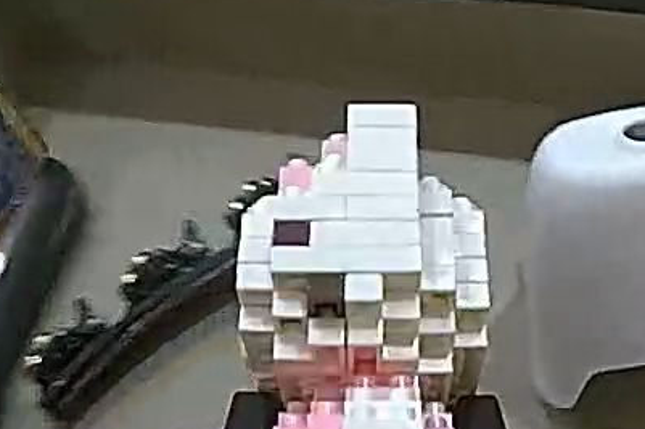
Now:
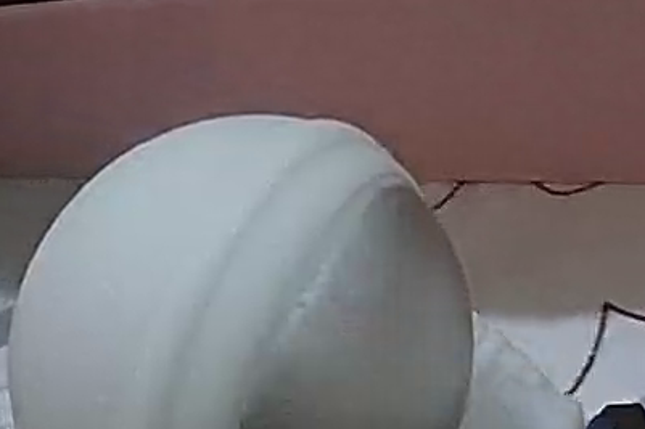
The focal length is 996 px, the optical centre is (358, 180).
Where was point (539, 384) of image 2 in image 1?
out of view
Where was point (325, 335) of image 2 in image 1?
out of view
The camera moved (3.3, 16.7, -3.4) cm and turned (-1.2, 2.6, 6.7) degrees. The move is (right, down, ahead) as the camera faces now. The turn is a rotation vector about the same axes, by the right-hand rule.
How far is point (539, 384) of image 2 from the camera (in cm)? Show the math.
Same point in image 1: out of view, so can't triangulate
Estimated depth ≈ 11.3 cm
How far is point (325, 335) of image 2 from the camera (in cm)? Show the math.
Same point in image 1: out of view, so can't triangulate
Estimated depth ≈ 8.0 cm
